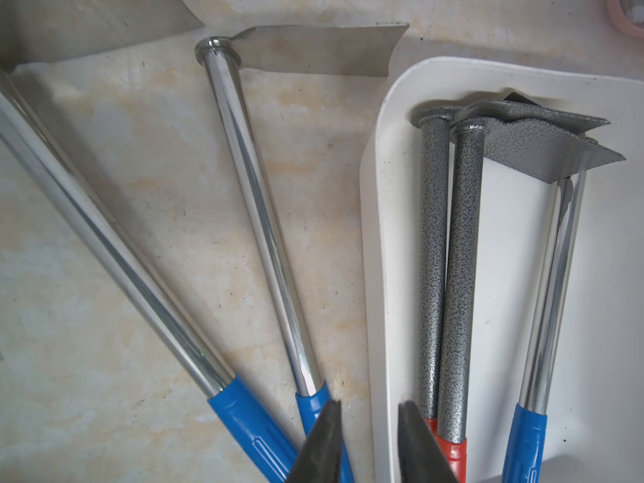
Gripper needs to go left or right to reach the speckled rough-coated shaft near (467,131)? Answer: right
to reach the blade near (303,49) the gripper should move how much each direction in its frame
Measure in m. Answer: 0.039 metres left / 0.120 metres up / 0.167 metres forward
